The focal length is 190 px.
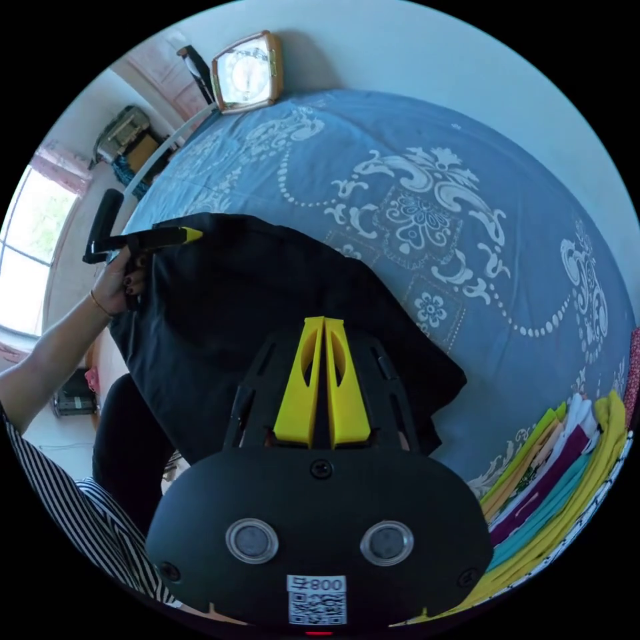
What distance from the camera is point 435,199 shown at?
0.759 ft

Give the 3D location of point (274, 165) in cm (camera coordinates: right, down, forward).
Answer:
(-11.1, -36.3, 32.2)

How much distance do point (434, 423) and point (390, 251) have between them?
0.768 ft

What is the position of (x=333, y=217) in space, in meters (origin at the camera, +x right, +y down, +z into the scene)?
(0.016, -0.172, 0.267)

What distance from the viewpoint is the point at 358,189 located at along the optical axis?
0.866ft

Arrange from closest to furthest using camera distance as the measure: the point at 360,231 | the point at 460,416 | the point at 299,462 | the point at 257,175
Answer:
the point at 299,462 < the point at 460,416 < the point at 360,231 < the point at 257,175

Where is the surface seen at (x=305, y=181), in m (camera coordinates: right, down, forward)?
(-0.034, -0.274, 0.293)

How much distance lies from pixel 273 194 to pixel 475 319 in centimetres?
40.2

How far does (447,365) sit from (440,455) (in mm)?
121

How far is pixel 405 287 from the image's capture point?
227mm

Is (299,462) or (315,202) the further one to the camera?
(315,202)

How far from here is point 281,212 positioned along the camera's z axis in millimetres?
293

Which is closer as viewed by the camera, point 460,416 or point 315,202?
point 460,416

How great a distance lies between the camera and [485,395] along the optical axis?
0.587ft

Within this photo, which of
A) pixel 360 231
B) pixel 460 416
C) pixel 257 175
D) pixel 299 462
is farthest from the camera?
pixel 257 175

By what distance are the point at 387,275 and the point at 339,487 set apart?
238 millimetres

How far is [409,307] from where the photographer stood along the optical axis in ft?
0.727

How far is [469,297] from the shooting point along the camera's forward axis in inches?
8.03

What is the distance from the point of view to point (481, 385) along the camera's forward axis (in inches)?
7.18

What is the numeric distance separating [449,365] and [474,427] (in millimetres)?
100

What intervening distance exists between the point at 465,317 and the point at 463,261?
0.269 feet

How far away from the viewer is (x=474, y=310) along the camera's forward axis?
7.87 inches
